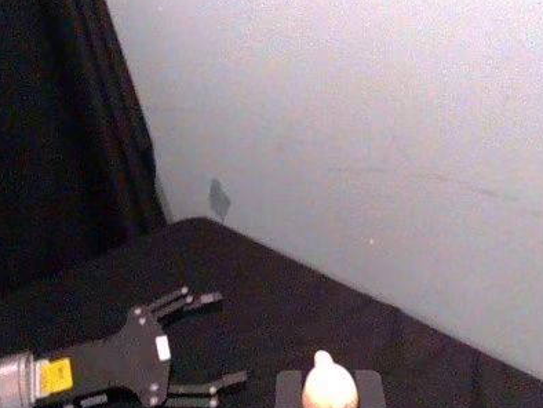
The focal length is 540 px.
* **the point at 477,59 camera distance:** 422 mm
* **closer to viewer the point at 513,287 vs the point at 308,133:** The point at 513,287
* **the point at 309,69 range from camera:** 588 mm
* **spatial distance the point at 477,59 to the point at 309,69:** 208 mm
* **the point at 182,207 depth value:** 1002 mm
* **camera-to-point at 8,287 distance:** 972 mm
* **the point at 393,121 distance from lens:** 519 mm
